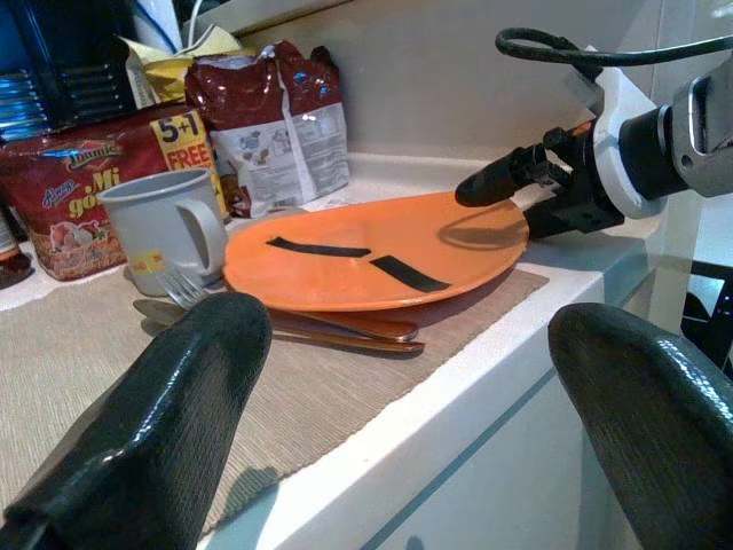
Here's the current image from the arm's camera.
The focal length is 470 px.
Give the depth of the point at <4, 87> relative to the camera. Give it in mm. 512 mm.
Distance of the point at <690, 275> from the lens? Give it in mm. 430 mm.
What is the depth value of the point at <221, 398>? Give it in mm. 77 mm.
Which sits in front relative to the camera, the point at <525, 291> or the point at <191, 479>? The point at <191, 479>.
